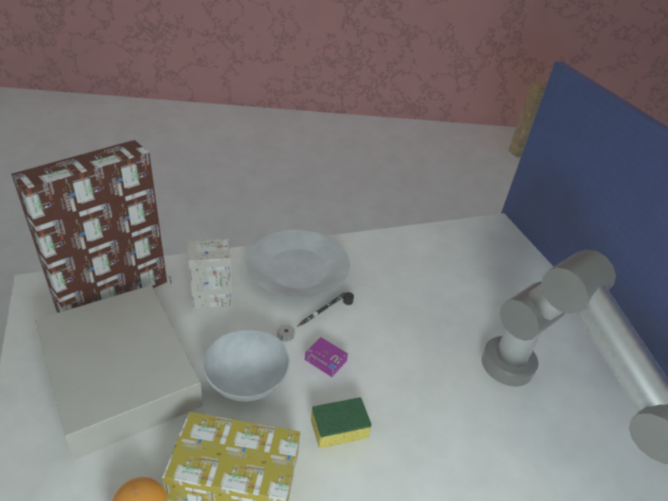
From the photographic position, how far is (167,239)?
2220 mm

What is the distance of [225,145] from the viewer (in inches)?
112.17

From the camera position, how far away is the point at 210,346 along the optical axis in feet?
3.15

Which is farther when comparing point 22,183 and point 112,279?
point 112,279

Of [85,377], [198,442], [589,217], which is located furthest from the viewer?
[589,217]

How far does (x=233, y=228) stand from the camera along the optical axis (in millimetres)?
2316

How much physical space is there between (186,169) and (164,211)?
353 mm

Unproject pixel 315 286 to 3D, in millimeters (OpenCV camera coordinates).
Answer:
(-41, 79, 1174)

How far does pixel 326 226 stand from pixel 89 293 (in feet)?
4.72

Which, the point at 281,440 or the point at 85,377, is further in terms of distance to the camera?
the point at 85,377

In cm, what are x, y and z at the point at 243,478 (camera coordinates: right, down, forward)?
(-12.9, 32.3, 76.9)

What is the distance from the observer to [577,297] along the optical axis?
831 millimetres

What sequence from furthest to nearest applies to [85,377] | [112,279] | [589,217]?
1. [589,217]
2. [112,279]
3. [85,377]

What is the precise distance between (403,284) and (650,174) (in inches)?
20.82

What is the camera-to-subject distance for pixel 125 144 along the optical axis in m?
0.96

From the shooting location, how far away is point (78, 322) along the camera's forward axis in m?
0.96

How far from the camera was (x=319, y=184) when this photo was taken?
104.04 inches

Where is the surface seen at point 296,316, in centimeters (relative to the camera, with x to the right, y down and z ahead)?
(-7.6, 13.6, 110.9)

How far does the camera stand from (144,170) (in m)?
0.97

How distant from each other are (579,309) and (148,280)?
2.651 feet

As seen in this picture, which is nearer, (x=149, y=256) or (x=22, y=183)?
(x=22, y=183)

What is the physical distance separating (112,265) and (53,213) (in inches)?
6.68

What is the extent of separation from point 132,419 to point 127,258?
326 mm
